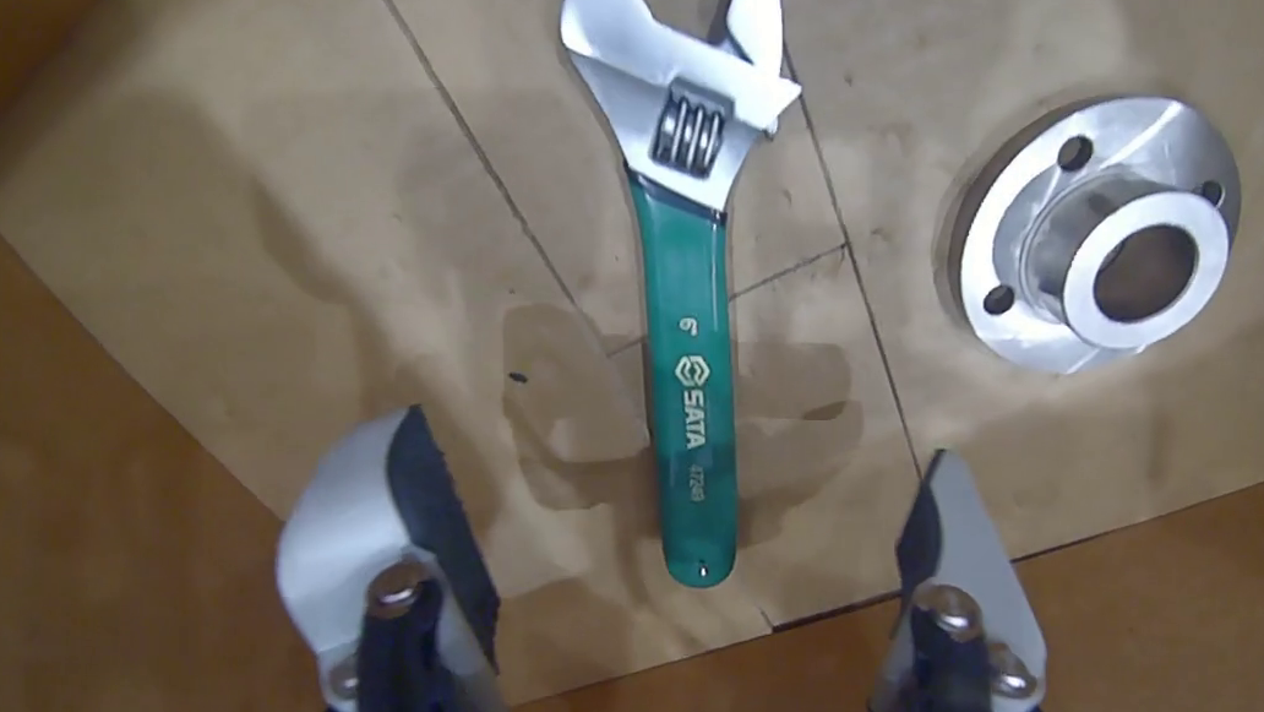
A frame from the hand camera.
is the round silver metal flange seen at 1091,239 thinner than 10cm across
yes

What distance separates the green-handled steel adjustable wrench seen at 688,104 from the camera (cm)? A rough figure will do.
11cm

